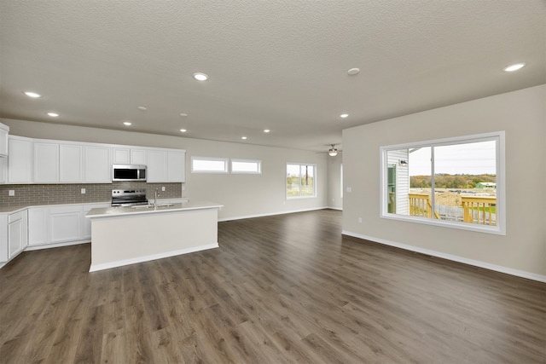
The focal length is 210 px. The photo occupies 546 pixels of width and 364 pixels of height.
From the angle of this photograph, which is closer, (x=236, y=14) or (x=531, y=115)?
(x=236, y=14)

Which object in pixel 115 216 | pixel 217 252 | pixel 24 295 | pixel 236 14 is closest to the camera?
pixel 236 14

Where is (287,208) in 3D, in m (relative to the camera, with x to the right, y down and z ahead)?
(0.59, 1.10, 8.91)

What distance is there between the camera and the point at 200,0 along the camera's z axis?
5.02 ft

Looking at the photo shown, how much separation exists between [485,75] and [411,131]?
1639 millimetres

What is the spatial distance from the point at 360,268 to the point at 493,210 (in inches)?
93.4

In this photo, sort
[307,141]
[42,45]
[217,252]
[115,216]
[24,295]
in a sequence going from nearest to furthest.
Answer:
[42,45]
[24,295]
[115,216]
[217,252]
[307,141]

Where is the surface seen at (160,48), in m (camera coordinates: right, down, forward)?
(-1.09, -1.30, 2.08)

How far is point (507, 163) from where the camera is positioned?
3.23 metres

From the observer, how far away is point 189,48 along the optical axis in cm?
208

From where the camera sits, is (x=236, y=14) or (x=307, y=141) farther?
(x=307, y=141)

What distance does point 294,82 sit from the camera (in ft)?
9.22

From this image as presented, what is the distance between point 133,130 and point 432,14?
6182 mm

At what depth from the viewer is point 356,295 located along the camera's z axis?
8.59ft

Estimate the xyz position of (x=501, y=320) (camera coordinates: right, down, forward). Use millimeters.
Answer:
(2269, 1382, 2129)

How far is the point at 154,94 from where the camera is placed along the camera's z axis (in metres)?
3.22

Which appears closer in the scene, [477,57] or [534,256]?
[477,57]

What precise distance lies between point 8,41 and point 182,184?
4678 millimetres

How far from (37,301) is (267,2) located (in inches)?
153

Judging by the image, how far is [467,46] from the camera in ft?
6.74

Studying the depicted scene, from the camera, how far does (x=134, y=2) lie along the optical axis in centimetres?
154

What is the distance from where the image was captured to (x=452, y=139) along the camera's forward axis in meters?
3.72

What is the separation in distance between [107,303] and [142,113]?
329cm
